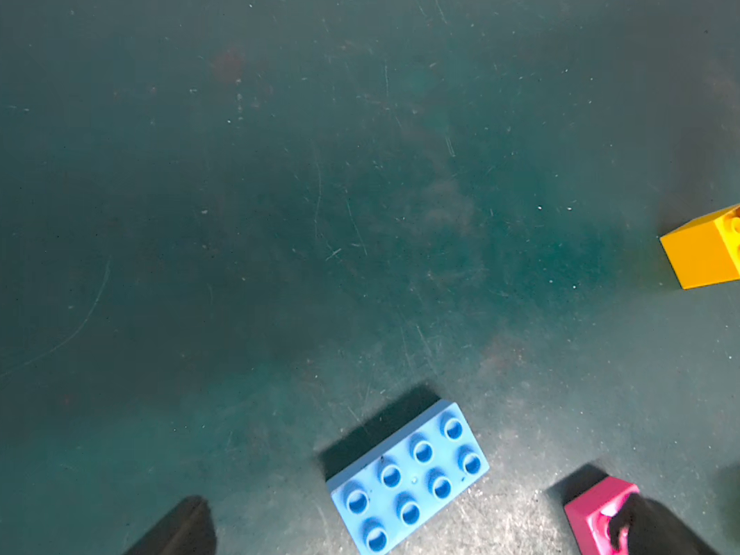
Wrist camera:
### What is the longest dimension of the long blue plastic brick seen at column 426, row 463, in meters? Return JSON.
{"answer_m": 0.061}

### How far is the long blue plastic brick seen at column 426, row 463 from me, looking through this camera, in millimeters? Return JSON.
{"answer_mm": 191}

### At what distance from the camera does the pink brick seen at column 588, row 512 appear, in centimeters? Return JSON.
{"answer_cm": 21.5}

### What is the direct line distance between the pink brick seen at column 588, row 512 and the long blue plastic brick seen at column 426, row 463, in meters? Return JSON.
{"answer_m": 0.085}

